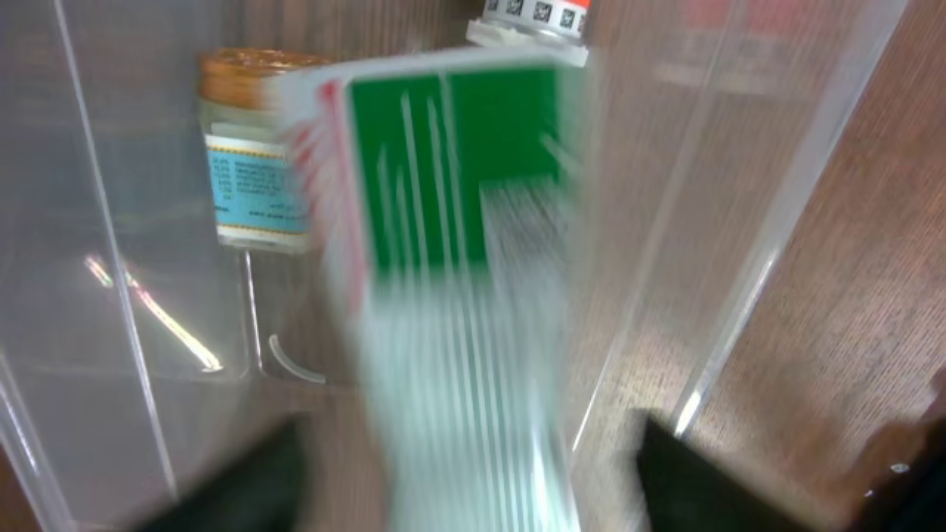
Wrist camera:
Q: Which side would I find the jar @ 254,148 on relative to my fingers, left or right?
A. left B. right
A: A.
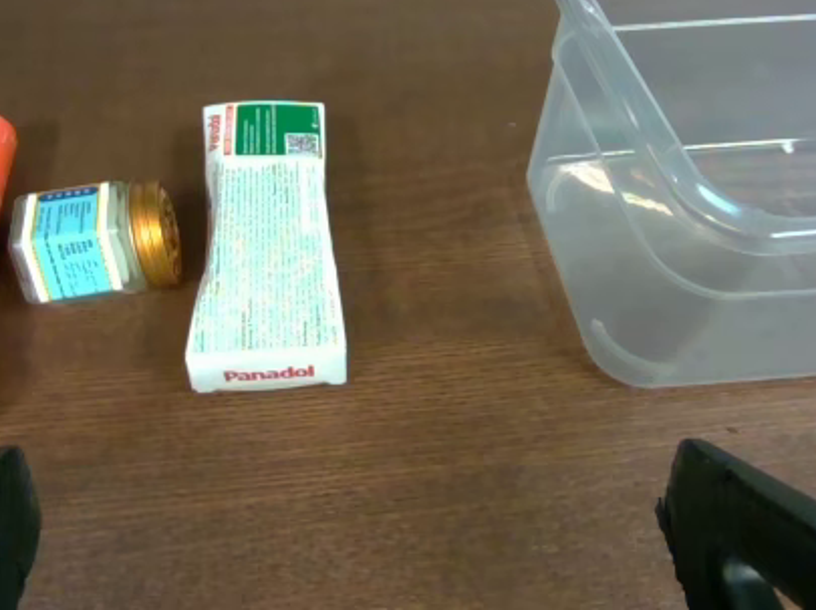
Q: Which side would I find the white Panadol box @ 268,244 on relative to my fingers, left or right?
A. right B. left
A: B.
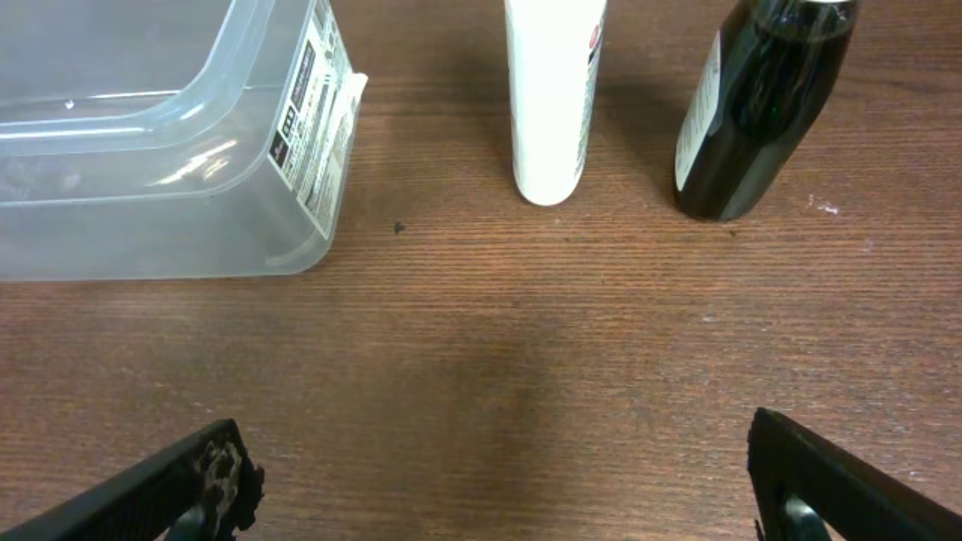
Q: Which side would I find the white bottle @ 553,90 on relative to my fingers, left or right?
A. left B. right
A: B.
